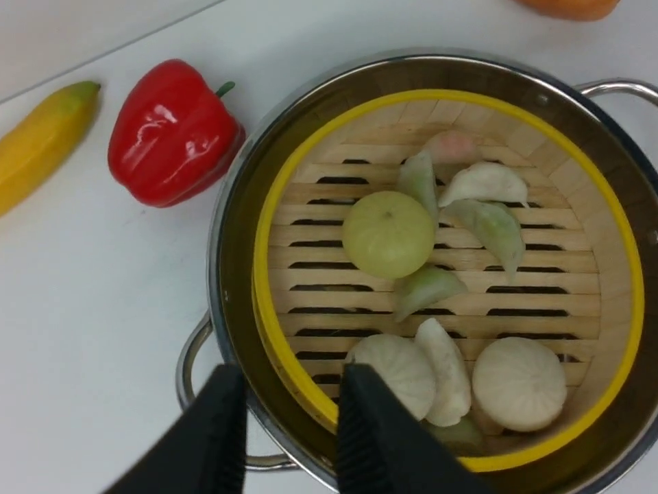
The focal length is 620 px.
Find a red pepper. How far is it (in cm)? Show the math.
Location: (177, 134)
Edges: (143, 202), (204, 80)
Size in pixels = √((204 − 143)² + (202 − 80)²) = 136 px
Real size ≈ 8.7 cm
Distance = focal length × real size / size in pixels = 620 × 8.7 / 136 = 39.7 cm
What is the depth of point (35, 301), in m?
0.418
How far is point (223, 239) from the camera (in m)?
0.358
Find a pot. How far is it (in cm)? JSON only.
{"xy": [597, 457], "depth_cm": 33.3}
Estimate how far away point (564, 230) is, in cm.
39.6
